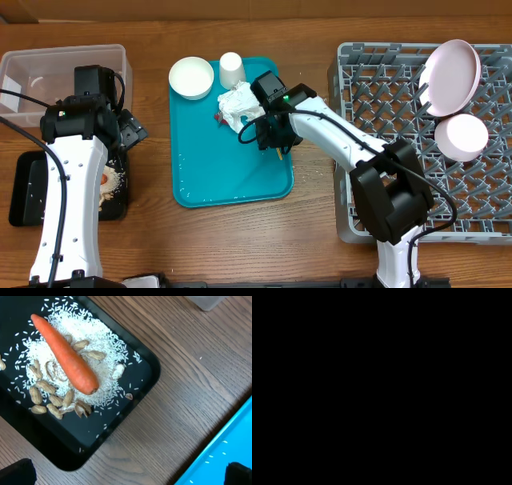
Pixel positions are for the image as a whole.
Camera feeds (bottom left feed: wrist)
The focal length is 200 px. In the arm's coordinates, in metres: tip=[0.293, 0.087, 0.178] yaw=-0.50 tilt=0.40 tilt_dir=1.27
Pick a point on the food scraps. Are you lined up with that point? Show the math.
Food scraps: pixel (56, 399)
Going straight down, the gripper lands at: (141, 416)
Offset right in the picture ~ -0.116 m
Offset up in the picture ~ 0.023 m
Picture right, in the arm's axes = (cos(yaw), sin(yaw)) = (cos(-0.50), sin(-0.50)) = (0.878, -0.479)
Picture up, in the arm's axes = (-sin(yaw), cos(yaw)) = (0.479, 0.878)
Move = offset right * picture right + offset up * picture up = -0.116 * (0.878, -0.479) + 0.023 * (0.479, 0.878) = (-0.091, 0.076) m
Goal = tip + move = (0.293, 0.087) + (-0.091, 0.076) = (0.202, 0.163) m
Length of the move = sqrt((-0.091)**2 + 0.076**2) = 0.119 m
Lined up (within 0.02 m)? 0.119 >= 0.02, so no
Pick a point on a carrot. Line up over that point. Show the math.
Carrot: pixel (65, 352)
Going straight down, the gripper lands at: (141, 416)
Offset right in the picture ~ -0.092 m
Offset up in the picture ~ 0.082 m
Picture right, in the arm's axes = (cos(yaw), sin(yaw)) = (cos(-0.50), sin(-0.50)) = (0.878, -0.479)
Picture up, in the arm's axes = (-sin(yaw), cos(yaw)) = (0.479, 0.878)
Move = offset right * picture right + offset up * picture up = -0.092 * (0.878, -0.479) + 0.082 * (0.479, 0.878) = (-0.041, 0.116) m
Goal = tip + move = (0.293, 0.087) + (-0.041, 0.116) = (0.252, 0.203) m
Length of the move = sqrt((-0.041)**2 + 0.116**2) = 0.123 m
Lined up already (within 0.02 m)? 0.123 >= 0.02, so no
